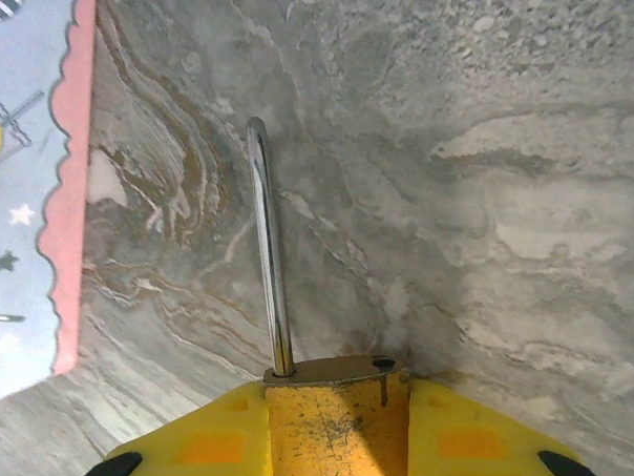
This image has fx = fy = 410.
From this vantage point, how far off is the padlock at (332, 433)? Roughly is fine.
8 cm

